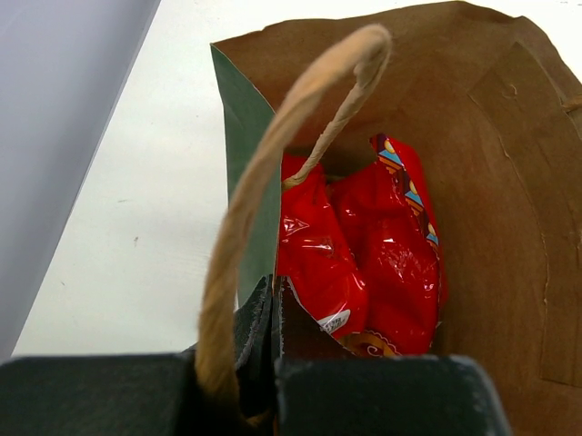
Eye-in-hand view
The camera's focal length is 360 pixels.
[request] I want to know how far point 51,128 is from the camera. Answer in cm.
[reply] Roughly 39.3 centimetres from the viewpoint.
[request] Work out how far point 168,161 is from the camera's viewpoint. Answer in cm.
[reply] That's 40.7 centimetres.
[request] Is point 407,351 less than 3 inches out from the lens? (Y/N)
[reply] N
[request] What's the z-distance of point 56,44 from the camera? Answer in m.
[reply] 0.378 metres, roughly.
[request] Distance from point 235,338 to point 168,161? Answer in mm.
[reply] Estimated: 363 millimetres.
